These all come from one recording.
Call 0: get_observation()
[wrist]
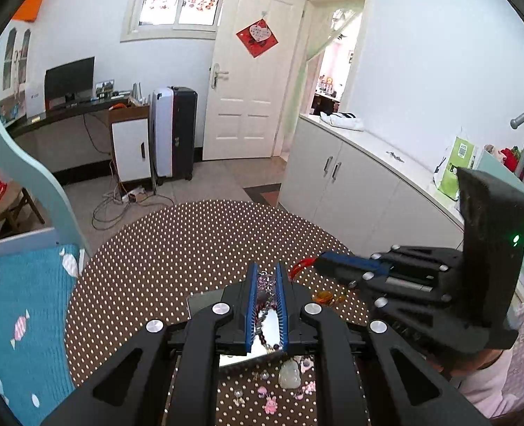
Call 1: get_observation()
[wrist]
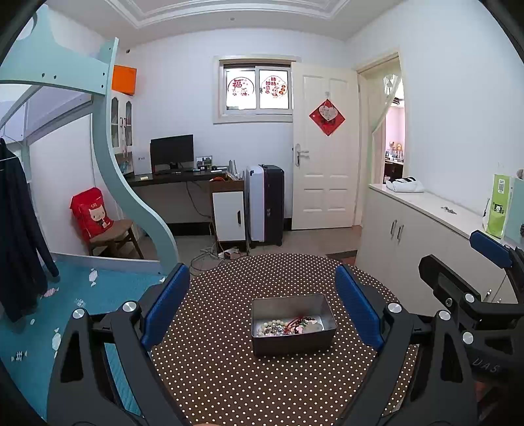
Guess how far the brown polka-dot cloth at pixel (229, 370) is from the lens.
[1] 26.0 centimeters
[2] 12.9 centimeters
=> [1] 26.0 centimeters
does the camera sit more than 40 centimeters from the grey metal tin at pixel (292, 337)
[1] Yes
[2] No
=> [2] No
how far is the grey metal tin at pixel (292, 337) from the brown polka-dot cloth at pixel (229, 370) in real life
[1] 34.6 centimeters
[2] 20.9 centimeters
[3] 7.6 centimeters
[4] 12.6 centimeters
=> [4] 12.6 centimeters
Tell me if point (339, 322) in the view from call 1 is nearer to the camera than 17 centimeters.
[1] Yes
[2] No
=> [2] No
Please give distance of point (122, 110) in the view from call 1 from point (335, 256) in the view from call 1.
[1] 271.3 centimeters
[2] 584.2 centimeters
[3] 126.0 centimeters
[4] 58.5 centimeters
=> [1] 271.3 centimeters
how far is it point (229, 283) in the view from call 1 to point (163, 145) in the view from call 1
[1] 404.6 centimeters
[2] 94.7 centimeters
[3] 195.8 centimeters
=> [3] 195.8 centimeters
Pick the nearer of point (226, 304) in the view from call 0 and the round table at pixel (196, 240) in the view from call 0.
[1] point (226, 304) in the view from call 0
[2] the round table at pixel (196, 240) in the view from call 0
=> [1] point (226, 304) in the view from call 0
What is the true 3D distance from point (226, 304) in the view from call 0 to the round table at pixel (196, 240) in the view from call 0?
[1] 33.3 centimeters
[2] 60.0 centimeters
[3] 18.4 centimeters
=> [1] 33.3 centimeters
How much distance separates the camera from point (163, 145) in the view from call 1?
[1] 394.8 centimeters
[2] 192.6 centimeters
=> [2] 192.6 centimeters
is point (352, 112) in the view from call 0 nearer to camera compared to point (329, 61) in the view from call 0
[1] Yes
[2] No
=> [1] Yes
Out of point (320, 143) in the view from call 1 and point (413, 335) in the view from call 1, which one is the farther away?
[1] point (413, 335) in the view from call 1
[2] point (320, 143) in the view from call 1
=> [2] point (320, 143) in the view from call 1
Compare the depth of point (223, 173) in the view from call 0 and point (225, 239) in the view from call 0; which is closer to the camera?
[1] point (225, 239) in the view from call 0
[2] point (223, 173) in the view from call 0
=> [1] point (225, 239) in the view from call 0
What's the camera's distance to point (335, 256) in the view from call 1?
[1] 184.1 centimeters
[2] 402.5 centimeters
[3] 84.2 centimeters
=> [1] 184.1 centimeters
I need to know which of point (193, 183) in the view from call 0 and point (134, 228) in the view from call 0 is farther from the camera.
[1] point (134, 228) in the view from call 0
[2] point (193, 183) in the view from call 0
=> [2] point (193, 183) in the view from call 0
